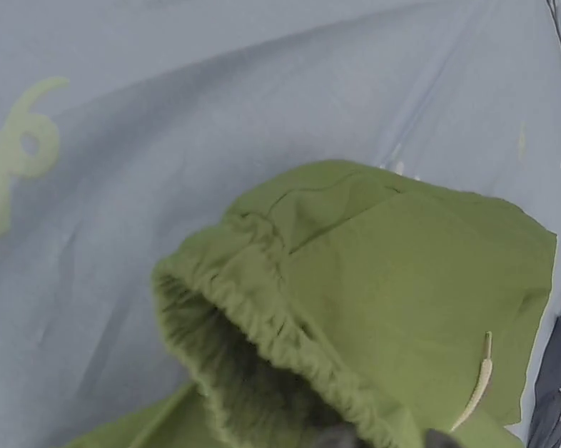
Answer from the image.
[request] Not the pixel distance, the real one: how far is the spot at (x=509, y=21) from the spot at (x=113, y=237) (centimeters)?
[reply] 43.7 cm
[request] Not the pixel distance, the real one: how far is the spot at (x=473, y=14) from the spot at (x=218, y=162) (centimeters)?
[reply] 28.6 cm
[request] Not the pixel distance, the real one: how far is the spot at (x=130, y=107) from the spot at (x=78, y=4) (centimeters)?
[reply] 4.3 cm
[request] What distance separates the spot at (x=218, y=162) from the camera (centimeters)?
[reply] 15.7 cm
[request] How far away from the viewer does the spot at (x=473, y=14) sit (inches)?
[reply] 11.1 in
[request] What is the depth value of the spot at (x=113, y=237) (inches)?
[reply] 5.3 in
